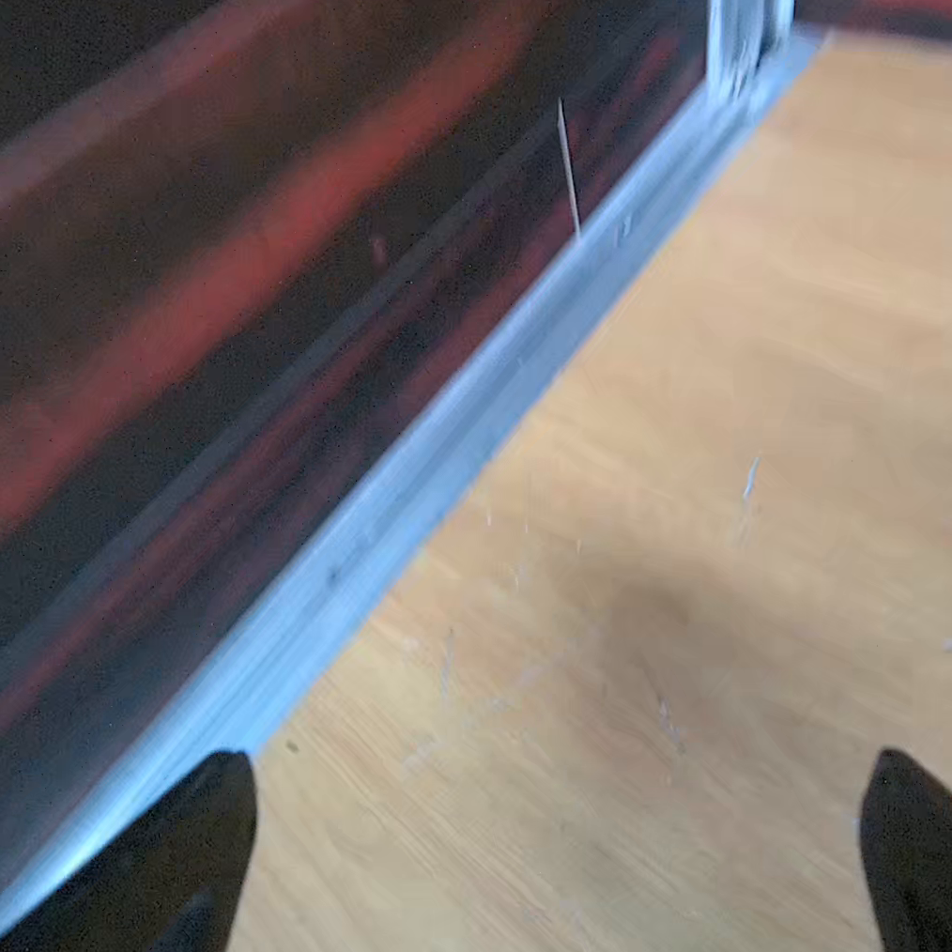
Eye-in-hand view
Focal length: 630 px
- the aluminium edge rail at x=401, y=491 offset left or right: 6.3 centimetres to the left
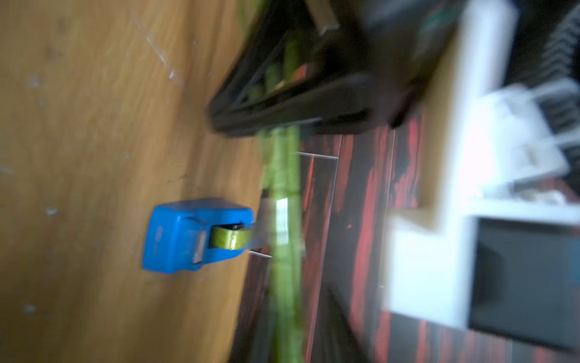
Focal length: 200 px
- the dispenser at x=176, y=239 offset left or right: 10.0 centimetres to the left
